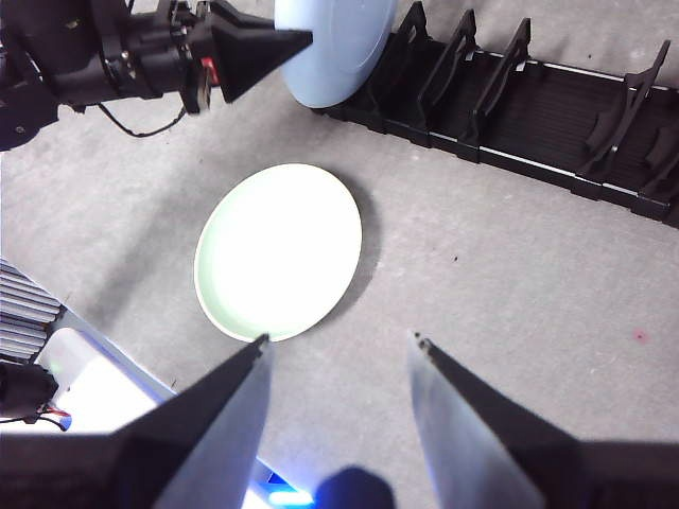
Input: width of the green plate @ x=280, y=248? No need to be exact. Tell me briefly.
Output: Best guess: 20 centimeters.
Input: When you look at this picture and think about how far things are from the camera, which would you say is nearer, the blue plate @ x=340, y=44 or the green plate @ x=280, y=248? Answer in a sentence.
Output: The blue plate is nearer.
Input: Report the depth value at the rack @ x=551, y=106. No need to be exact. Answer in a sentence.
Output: The camera is 46 centimeters from the rack @ x=551, y=106.
